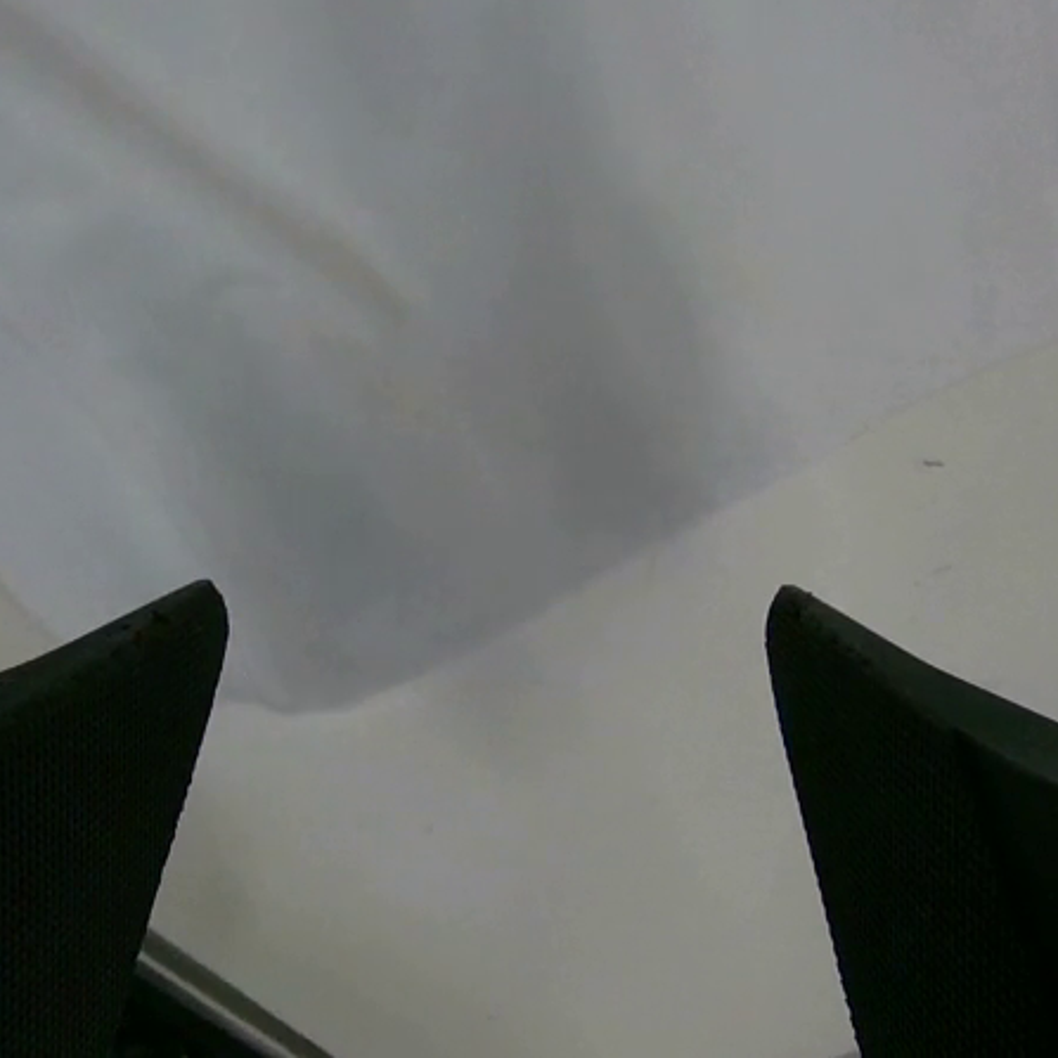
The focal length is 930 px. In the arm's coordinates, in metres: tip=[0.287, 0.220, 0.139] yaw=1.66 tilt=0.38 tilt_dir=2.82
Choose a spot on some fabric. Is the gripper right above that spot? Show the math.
Fabric: at (363, 275)
Spot straight below the gripper: (441, 335)
Offset right in the picture ≈ -0.019 m
Offset up in the picture ≈ 0.018 m
Picture right, in the arm's axes = (cos(yaw), sin(yaw)) = (cos(1.66), sin(1.66)) = (-0.089, 0.996)
Picture up, in the arm's axes = (-sin(yaw), cos(yaw)) = (-0.996, -0.089)
Move = offset right × picture right + offset up × picture up = -0.019 × (-0.089, 0.996) + 0.018 × (-0.996, -0.089) = (-0.016, -0.021) m
Goal = tip + move = (0.287, 0.220) + (-0.016, -0.021) = (0.271, 0.199) m
Length of the move = √((-0.016)² + (-0.021)²) = 0.026 m
Lined up (within 0.02 m)? 0.026 ≥ 0.02, so no
